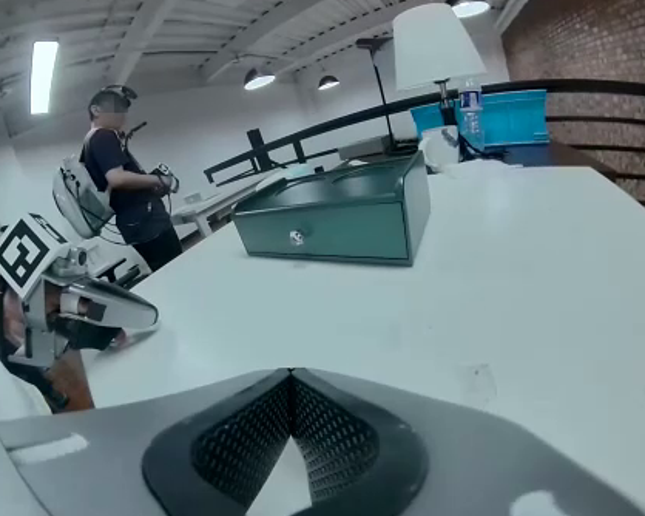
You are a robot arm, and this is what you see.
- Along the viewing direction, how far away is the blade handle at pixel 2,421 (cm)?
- not visible
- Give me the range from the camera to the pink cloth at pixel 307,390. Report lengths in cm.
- not in the image
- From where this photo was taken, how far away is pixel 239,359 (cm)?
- 17.5 cm
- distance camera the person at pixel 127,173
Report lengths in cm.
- 87.8 cm
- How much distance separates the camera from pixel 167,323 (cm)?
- 24.2 cm
